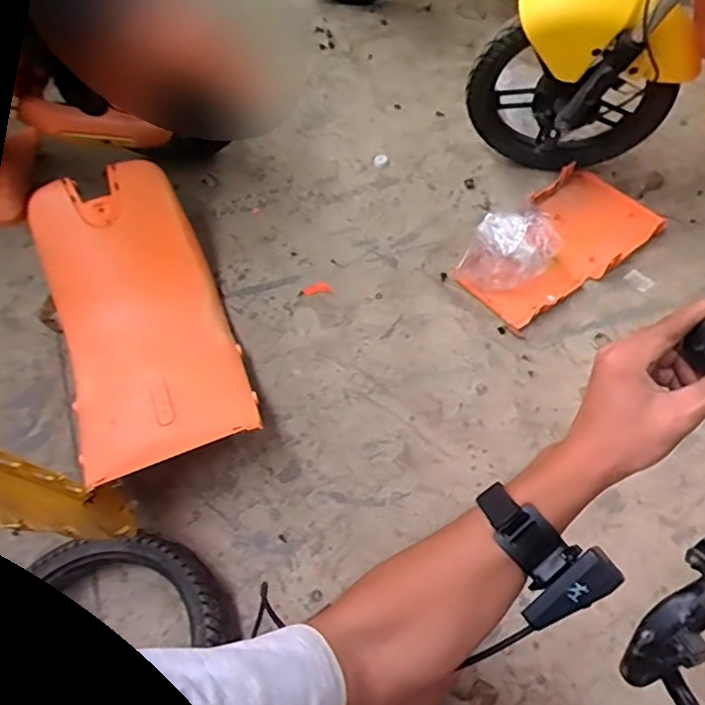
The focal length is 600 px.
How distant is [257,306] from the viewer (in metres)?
1.097

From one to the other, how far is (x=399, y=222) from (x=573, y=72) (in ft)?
1.325

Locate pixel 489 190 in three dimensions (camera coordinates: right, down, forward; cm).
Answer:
(28.3, -33.7, 124.0)

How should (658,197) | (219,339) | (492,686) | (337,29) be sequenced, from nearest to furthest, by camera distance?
(492,686), (219,339), (658,197), (337,29)

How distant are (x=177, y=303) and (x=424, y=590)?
792mm

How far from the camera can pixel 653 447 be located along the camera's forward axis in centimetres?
39.0

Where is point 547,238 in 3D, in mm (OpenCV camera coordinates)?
(361, -211, 1107)

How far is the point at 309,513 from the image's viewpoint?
3.053 ft

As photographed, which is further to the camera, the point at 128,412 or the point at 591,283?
the point at 591,283

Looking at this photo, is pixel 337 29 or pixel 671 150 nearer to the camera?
pixel 671 150

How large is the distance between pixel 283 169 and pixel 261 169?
1.73 inches

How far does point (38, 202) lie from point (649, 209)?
1145 mm

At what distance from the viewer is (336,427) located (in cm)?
100.5

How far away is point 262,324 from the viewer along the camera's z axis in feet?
3.554

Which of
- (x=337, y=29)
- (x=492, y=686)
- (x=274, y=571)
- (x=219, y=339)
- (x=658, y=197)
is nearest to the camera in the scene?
(x=492, y=686)

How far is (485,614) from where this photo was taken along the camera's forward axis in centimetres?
40.8

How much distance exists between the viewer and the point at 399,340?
1080mm

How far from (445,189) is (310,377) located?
515 mm

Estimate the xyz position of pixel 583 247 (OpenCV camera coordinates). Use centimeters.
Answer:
(44.7, -20.3, 115.7)

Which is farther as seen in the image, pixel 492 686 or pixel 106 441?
pixel 106 441

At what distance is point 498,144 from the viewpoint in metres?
1.192

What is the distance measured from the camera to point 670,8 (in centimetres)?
88.8

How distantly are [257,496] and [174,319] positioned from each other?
0.339 m
